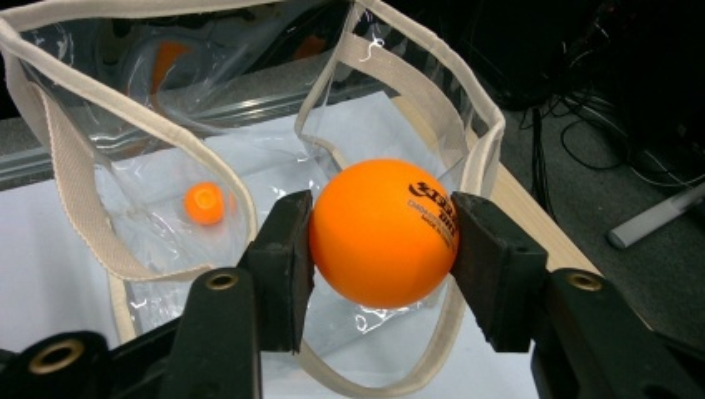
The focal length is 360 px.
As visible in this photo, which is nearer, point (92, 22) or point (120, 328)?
point (92, 22)

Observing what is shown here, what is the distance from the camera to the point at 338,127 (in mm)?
451

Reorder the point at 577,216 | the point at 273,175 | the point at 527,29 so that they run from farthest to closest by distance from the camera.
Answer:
the point at 527,29, the point at 577,216, the point at 273,175

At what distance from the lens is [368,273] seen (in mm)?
82

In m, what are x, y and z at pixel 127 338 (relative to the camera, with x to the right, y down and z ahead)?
(-0.174, 0.107, 0.278)

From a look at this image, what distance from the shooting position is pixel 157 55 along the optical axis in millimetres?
237

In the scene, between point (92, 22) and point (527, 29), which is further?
point (527, 29)

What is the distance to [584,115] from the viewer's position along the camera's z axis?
1.56 meters

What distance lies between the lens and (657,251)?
1218mm

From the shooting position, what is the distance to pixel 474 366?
12.33 inches

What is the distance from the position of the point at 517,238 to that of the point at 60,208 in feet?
1.32

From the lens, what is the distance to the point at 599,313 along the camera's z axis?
0.195 ft

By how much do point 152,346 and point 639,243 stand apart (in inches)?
61.23

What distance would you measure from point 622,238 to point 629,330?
4.671 ft

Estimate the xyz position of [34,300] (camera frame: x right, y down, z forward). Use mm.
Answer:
(-258, 81, 291)

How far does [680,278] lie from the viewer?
117.3 cm

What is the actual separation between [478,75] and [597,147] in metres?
0.57

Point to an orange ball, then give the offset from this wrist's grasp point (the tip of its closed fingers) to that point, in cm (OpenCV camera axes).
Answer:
(383, 230), offset (-0.2, -0.2, -3.2)
